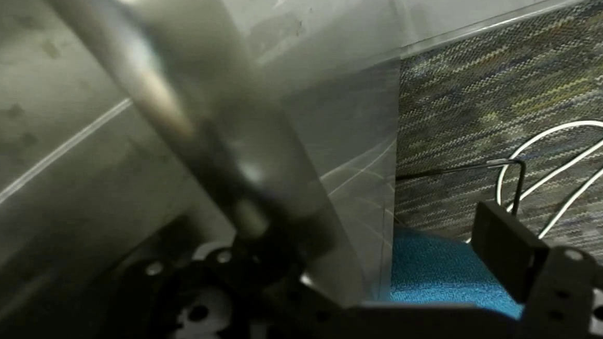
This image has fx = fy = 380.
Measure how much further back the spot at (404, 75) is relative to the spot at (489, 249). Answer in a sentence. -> I'd say 74.7 centimetres.
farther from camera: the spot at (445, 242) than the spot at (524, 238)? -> Yes
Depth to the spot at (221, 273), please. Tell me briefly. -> Estimated at 10.7 centimetres.
